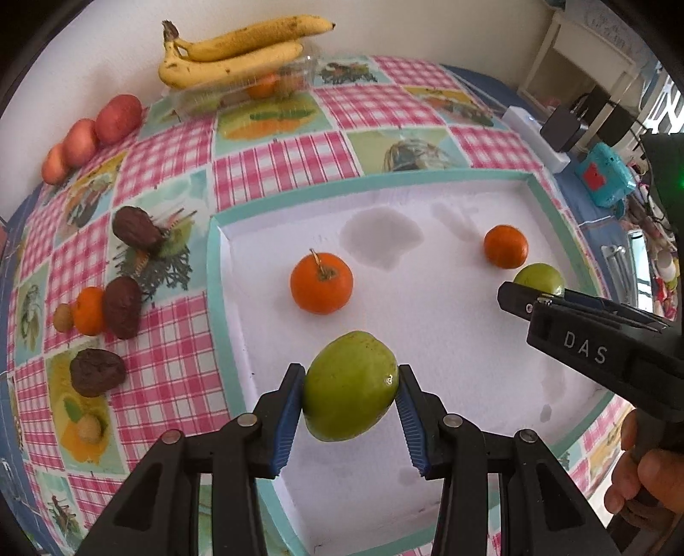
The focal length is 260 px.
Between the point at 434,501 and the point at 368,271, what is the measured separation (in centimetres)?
16.5

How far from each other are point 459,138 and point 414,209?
5.11 inches

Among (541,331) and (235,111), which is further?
(235,111)

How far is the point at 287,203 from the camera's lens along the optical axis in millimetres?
165

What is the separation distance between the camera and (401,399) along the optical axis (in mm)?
98

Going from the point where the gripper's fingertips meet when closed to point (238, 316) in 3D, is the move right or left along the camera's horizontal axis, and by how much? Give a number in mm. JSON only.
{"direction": "left", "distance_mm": 68}

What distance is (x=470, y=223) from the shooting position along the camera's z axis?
19.6 cm

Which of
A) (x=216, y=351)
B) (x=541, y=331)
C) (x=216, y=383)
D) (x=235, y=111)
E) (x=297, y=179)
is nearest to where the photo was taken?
(x=541, y=331)

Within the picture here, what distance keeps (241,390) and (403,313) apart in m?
0.11

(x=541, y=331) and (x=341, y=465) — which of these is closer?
(x=541, y=331)

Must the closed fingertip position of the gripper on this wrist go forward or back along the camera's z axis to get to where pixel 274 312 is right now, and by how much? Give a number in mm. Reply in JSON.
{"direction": "forward", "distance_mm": 30}

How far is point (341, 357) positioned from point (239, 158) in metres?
0.20

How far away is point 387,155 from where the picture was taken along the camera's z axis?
20.8cm

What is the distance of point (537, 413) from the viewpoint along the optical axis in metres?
0.15

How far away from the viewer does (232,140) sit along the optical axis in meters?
0.20

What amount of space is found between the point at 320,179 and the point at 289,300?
105mm

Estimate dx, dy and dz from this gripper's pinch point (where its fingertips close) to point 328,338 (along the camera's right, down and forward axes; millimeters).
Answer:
(-11, -12, 28)

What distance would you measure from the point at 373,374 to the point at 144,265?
197 millimetres

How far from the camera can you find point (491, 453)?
0.06m

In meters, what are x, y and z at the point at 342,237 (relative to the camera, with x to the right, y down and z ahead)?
(-0.003, -0.044, 0.180)

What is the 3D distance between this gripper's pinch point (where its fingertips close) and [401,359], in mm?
44

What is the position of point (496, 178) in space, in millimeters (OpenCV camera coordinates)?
(138, -112, 194)

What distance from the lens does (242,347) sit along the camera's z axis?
0.495 feet

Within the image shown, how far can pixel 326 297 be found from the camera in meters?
0.14

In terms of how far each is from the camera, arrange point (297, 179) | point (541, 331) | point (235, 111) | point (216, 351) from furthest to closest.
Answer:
point (235, 111) → point (297, 179) → point (216, 351) → point (541, 331)

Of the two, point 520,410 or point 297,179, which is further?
point 297,179

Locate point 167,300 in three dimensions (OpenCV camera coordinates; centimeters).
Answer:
(-13.0, -0.1, 16.0)
